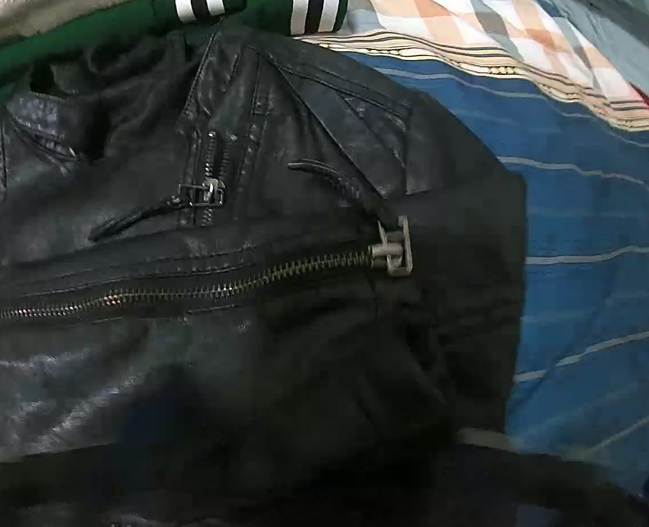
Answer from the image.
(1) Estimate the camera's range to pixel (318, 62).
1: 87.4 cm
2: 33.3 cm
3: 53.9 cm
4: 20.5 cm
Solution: 4: 20.5 cm
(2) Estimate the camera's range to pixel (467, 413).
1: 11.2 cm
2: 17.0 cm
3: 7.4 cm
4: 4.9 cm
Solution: 2: 17.0 cm
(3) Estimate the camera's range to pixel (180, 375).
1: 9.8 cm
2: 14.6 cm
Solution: 2: 14.6 cm
